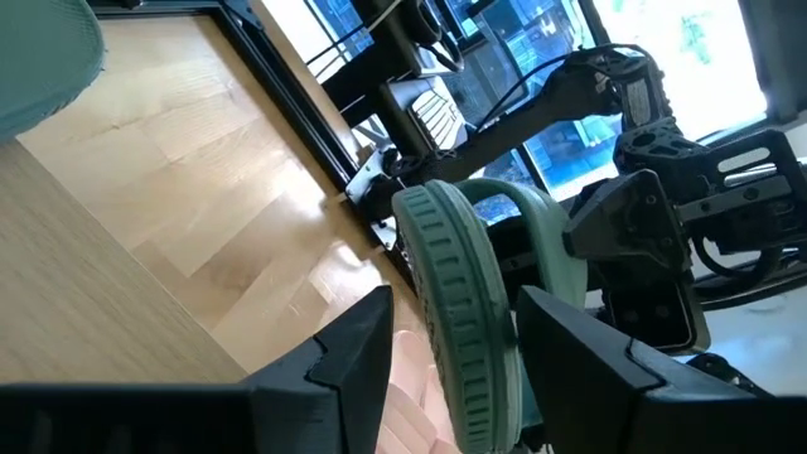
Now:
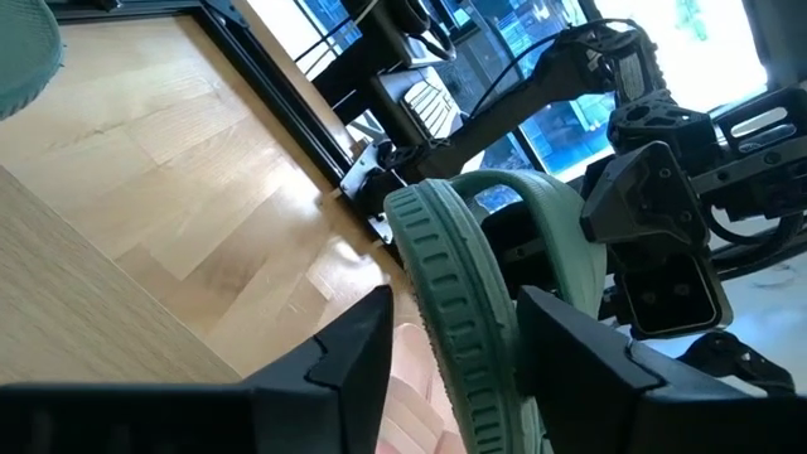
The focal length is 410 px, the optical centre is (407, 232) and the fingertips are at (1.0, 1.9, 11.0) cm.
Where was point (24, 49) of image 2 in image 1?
[70, 54]
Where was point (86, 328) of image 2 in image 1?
[111, 324]
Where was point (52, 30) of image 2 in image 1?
[96, 36]
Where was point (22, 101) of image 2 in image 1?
[63, 102]
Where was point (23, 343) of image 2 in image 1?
[53, 335]
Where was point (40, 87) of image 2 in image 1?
[82, 90]
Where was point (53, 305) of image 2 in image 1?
[82, 300]
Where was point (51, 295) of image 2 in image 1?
[80, 290]
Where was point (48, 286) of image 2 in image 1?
[78, 282]
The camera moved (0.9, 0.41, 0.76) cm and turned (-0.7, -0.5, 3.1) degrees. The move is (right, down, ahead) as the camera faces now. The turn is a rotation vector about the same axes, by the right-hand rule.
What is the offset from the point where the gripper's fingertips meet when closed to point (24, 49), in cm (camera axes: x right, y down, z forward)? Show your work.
Match in image 1: (70, 54)
Lens distortion: small
Without the rotation = (70, 54) rotated by (0.7, 0.5, -3.1) degrees = (65, 68)
Shift in x = 65 - 24 = 41 px
Pixels from centre = 65 - 407 = -342 px
Depth = (focal length · move right - pixels from centre · move ahead) / shift = (410 · 0.9 - (-342) · 0.76) / 41 = (369 - (-259.92)) / 41 = 628.92 / 41 = 15.3 cm
Right of the camera = (x - centre x) · depth / focal length = (24 - 407) · 15.3 / 410 = -14.3 cm
Down from the camera = (y - centre y) · depth / focal length = (49 - 232) · 15.3 / 410 = -6.8 cm
Offset = (right, down, depth) - fingertips = (-14.3, -6.8, 15.3) - (1.0, 1.9, 11.0) = (-15.3, -8.7, 4.3) cm
If I closed now, would that point be between the fingertips? no
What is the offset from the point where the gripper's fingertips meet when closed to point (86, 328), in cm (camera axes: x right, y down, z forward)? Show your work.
Match in image 1: (111, 324)
Lens distortion: small
Without the rotation = (111, 324) rotated by (0.7, 0.5, -3.1) degrees = (122, 334)
Shift in x = 122 - 86 = 36 px
Pixels from centre = 122 - 407 = -285 px
Depth = (focal length · move right - pixels from centre · move ahead) / shift = (410 · 0.9 - (-285) · 0.76) / 36 = (369 - (-216.6)) / 36 = 585.6 / 36 = 16.3 cm
Right of the camera ≈ -13.0 cm
Down from the camera ≈ 3.9 cm
Offset = (right, down, depth) - fingertips = (-13.0, 3.9, 16.3) - (1.0, 1.9, 11.0) = (-14.0, 2.0, 5.3) cm
If I closed now, would that point be between the fingertips? no
